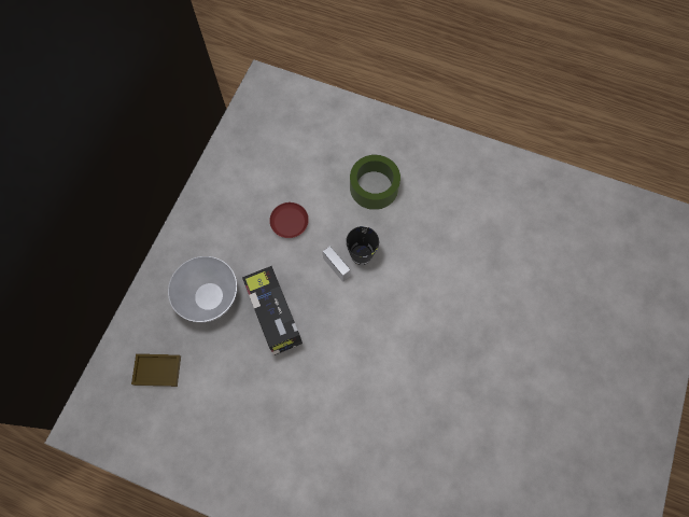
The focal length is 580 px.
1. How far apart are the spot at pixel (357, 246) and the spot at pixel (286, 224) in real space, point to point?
15.6 cm
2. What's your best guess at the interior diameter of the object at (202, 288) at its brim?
12.8 cm
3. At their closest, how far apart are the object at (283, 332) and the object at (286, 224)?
8.4 cm
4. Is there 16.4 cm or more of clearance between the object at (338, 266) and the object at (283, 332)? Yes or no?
no
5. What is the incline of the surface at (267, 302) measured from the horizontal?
0 deg
